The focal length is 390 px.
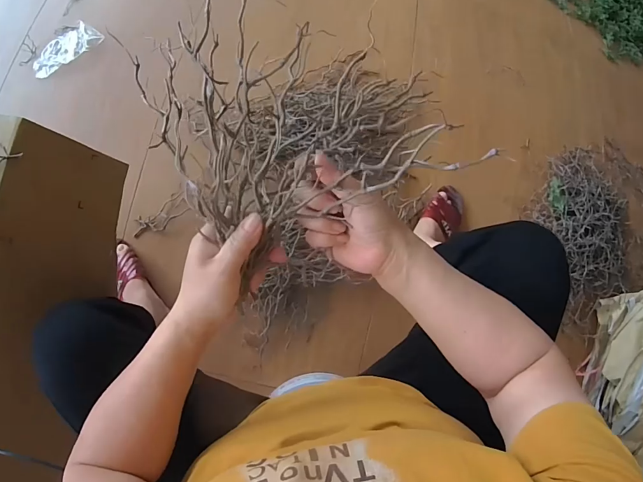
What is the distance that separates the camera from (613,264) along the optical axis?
873 millimetres

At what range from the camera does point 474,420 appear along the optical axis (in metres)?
0.403

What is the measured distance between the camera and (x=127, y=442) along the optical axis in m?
0.302

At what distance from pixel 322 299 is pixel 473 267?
1.373 feet

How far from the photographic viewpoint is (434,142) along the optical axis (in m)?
0.930

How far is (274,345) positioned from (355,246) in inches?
20.33

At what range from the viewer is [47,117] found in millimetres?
832

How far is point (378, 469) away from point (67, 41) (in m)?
1.218

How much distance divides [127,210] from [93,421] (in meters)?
0.624

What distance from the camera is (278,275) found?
80.2cm

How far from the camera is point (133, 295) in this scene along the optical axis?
75.7 cm

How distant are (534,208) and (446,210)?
27.2 centimetres

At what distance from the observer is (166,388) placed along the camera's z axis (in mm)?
332

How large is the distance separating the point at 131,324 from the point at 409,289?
1.035 feet

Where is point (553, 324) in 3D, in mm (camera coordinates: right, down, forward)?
(298, 106, 429)

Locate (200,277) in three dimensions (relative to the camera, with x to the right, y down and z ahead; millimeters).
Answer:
(-108, 33, 340)

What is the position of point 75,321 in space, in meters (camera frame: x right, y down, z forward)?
(-0.291, 0.099, 0.393)

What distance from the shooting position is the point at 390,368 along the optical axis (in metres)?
0.533
